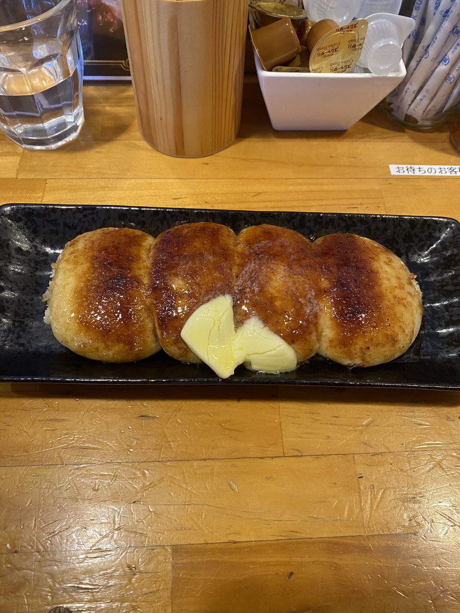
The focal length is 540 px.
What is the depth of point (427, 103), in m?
0.37
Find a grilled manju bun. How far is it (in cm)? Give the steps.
Location: (243, 270)
Opposite edges: (50, 286), (421, 301)
Size in pixels = sqrt((421 - 50)^2 + (301 - 286)^2) = 371 px
Real size ≈ 18.7 cm
Distance = focal length * real size / size in pixels = 540 * 18.7 / 371 = 27.2 cm
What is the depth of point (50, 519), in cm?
24.8
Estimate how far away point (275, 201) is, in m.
0.35
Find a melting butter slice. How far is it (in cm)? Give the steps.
Location: (234, 343)
Opposite edges: (185, 322), (295, 365)
Size in pixels = sqrt((295 - 185)^2 + (365 - 322)^2) = 118 px
Real size ≈ 5.8 cm
Distance = focal length * real size / size in pixels = 540 * 5.8 / 118 = 26.5 cm
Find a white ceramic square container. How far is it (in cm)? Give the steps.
Location: (322, 97)
Opposite edges: (264, 100), (401, 79)
Size in pixels = sqrt((401 - 264)^2 + (100 - 79)^2) = 139 px
Real size ≈ 8.9 cm
Distance = focal length * real size / size in pixels = 540 * 8.9 / 139 = 34.6 cm
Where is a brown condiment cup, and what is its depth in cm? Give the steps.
Location: (275, 43)
Opposite edges: (257, 54), (295, 31)
Size in pixels = sqrt((295 - 257)^2 + (54 - 31)^2) = 44 px
Real size ≈ 2.7 cm
Distance = focal length * real size / size in pixels = 540 * 2.7 / 44 = 33.1 cm
